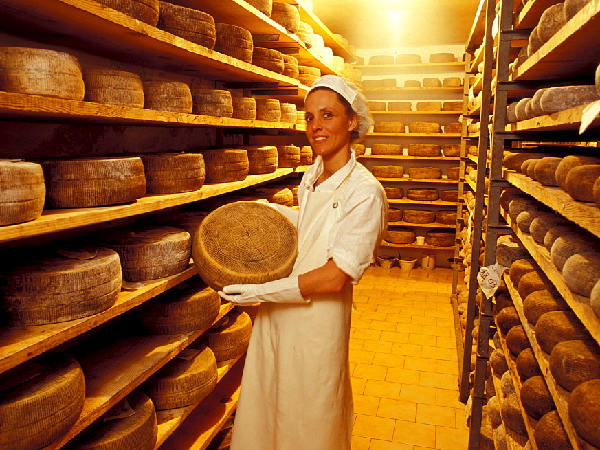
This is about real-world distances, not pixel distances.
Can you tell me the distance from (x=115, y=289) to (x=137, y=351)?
0.51 m

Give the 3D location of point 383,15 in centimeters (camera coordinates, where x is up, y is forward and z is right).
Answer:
(234, 552, 93)

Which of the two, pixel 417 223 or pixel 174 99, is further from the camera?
pixel 417 223

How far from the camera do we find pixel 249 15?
113 inches

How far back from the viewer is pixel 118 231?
83.6 inches

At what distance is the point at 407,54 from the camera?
22.3 feet

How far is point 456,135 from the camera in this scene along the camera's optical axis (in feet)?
20.7

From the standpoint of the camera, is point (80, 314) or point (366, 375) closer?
point (80, 314)

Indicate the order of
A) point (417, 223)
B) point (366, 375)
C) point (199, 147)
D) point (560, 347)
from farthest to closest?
point (417, 223) → point (366, 375) → point (199, 147) → point (560, 347)

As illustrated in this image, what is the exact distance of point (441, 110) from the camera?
258 inches

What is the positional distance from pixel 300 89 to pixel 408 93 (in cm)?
355

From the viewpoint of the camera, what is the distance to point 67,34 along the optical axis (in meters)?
1.86

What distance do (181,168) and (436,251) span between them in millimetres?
5290

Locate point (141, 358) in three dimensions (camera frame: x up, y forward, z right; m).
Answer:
(-0.54, 2.00, -0.64)

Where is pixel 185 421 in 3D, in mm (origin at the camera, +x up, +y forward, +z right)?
(-1011, 2558, -586)

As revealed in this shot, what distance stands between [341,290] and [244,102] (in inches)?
53.9

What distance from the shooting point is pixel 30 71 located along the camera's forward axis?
1392 millimetres

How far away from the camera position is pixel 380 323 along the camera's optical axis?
468cm

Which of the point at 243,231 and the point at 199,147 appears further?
the point at 199,147

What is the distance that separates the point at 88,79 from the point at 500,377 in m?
2.28

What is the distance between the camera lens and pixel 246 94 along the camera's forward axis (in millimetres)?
3569

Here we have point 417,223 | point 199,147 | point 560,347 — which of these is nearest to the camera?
point 560,347

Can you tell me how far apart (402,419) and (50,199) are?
2432 mm
